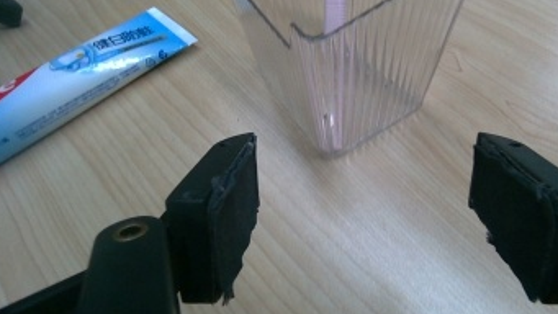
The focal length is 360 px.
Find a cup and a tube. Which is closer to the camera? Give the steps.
Cup: pixel (349, 40), depth: about 13.8 cm
Tube: pixel (76, 80), depth: about 23.5 cm
Compare the depths: 13.8 < 23.5
Closer to the camera: cup
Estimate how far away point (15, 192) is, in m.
0.220
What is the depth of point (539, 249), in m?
0.074
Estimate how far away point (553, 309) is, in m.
0.174
